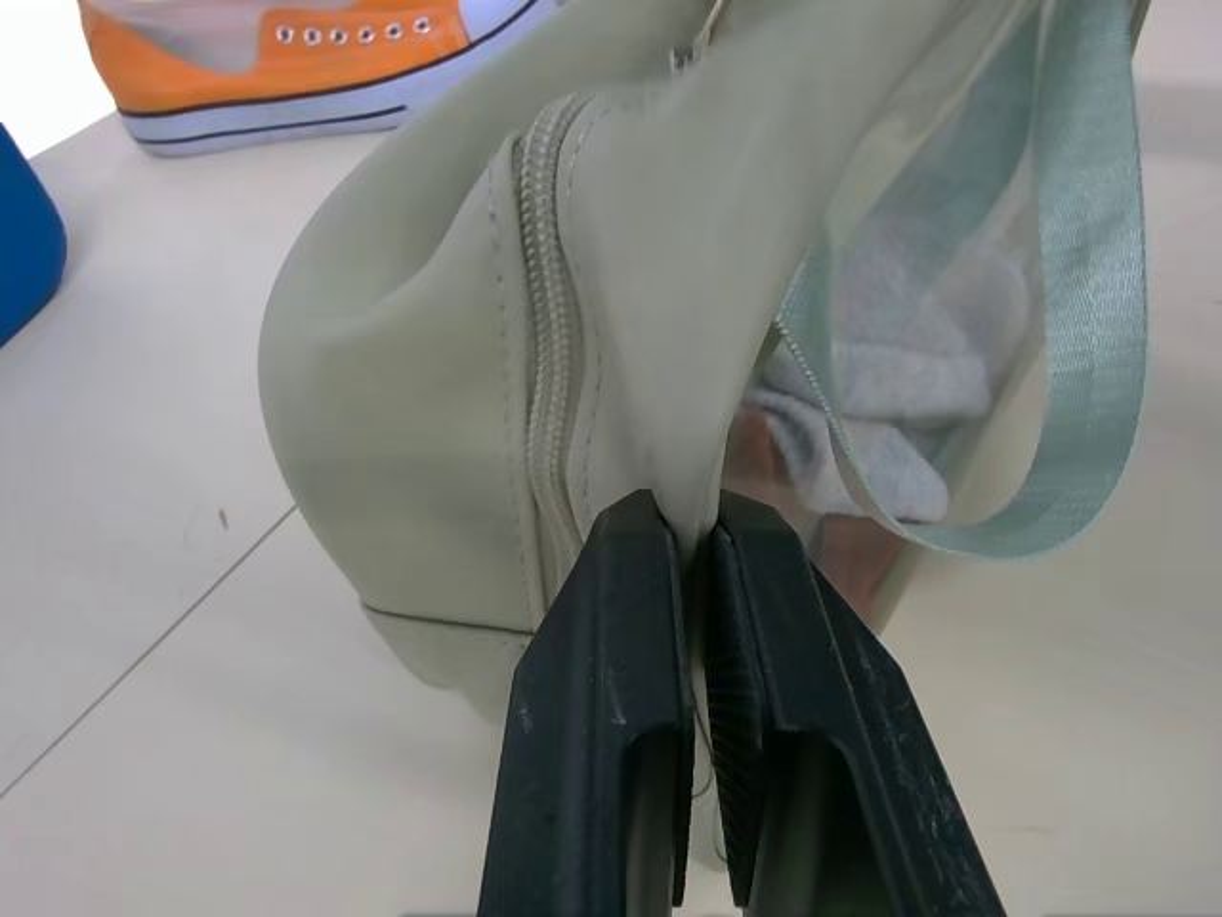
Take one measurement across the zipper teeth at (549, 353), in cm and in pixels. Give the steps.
Physical size: about 6.0 cm
Endpoints: (546, 529), (554, 103)
Size in the image = sqrt((554 - 546)^2 + (529 - 103)^2) = 426 px
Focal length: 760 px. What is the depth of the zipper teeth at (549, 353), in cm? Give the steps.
Distance from the camera = focal length * physical size / size in the image = 760 * 6.0 / 426 = 10.7 cm
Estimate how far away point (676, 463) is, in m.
0.089
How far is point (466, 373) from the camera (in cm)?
10.6
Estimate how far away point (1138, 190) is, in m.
0.179
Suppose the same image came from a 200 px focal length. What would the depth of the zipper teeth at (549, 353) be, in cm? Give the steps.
Distance from the camera = focal length * physical size / size in the image = 200 * 6.0 / 426 = 2.8 cm
